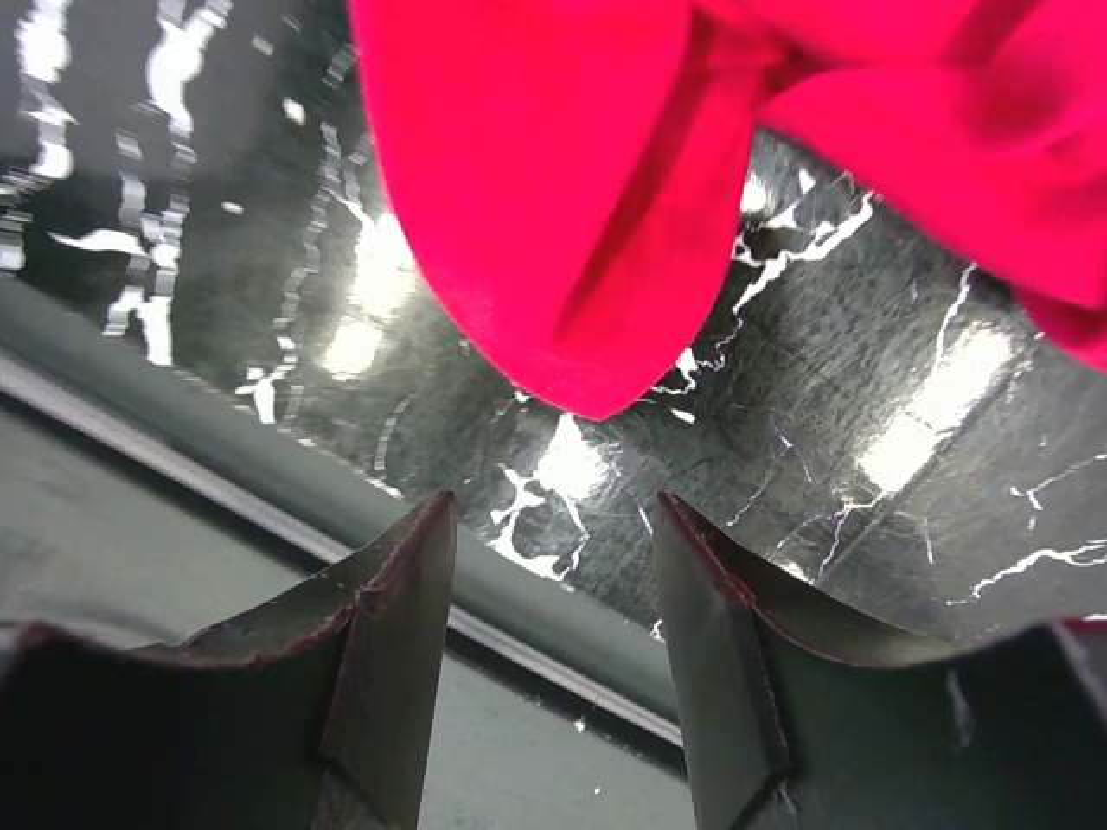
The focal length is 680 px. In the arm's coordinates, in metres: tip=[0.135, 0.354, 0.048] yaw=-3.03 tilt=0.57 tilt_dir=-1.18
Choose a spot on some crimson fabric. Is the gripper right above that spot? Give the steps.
Crimson fabric: pixel (537, 249)
Where the gripper would land: (577, 451)
Offset right in the image ≈ -0.005 m
Offset up in the image ≈ 0.055 m
Image right, in the arm's axes = (cos(yaw), sin(yaw)) = (cos(-3.03), sin(-3.03)) = (-0.994, -0.111)
Image up, in the arm's axes = (-sin(yaw), cos(yaw)) = (0.111, -0.994)
Move = offset right · image right + offset up · image up = -0.005 · (-0.994, -0.111) + 0.055 · (0.111, -0.994) = (0.011, -0.054) m
New position = tip + move = (0.135, 0.354) + (0.011, -0.054) = (0.146, 0.300) m
Length of the move = √(0.011² + (-0.054)²) = 0.055 m
Lined up (within 0.02 m)? 0.055 ≥ 0.02, so no
